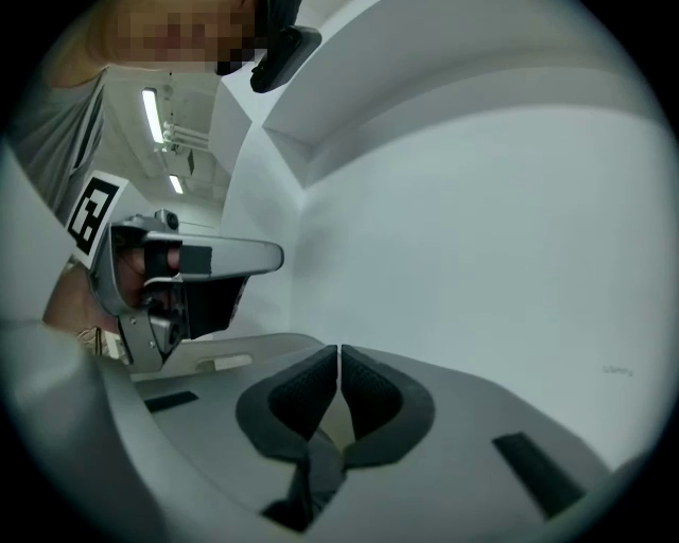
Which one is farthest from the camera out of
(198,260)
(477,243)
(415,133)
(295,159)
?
(295,159)

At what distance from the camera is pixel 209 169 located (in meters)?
2.425

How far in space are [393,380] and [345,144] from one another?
40.3 cm

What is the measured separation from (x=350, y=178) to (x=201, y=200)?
4911 mm

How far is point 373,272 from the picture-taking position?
0.753ft

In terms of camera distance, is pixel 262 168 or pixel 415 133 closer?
pixel 415 133

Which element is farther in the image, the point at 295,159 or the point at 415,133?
the point at 295,159

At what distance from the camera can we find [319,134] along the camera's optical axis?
0.357m

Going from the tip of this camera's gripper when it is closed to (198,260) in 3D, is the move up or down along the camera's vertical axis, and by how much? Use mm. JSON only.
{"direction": "up", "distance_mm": 59}

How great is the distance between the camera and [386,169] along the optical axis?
22.1cm

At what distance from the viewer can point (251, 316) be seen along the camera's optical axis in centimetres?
34.9

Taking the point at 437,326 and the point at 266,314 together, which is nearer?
the point at 437,326

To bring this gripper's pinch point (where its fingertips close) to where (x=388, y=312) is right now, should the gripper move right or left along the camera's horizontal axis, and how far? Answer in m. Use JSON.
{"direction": "right", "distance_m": 0.073}

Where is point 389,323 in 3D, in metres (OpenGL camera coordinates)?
(0.068, -0.073, -0.204)

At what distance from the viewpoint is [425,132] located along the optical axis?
17.1 cm

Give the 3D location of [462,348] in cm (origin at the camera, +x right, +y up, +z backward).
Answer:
(12.9, -8.3, -13.5)

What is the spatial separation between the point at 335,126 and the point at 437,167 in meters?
0.315

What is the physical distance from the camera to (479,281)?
131mm

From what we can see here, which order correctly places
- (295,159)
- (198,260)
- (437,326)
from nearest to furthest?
(198,260) < (437,326) < (295,159)

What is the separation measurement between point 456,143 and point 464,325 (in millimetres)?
216

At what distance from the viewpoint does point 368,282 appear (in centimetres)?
23.6

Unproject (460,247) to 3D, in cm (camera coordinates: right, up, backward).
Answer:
(12.9, 2.4, -14.6)

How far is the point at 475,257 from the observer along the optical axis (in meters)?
0.134

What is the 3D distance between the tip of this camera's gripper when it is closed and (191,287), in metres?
0.124

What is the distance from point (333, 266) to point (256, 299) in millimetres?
211

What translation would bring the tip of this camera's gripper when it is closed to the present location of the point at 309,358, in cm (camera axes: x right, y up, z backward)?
(-1.0, 0.2, 2.2)

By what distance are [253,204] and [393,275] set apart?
13.56 inches
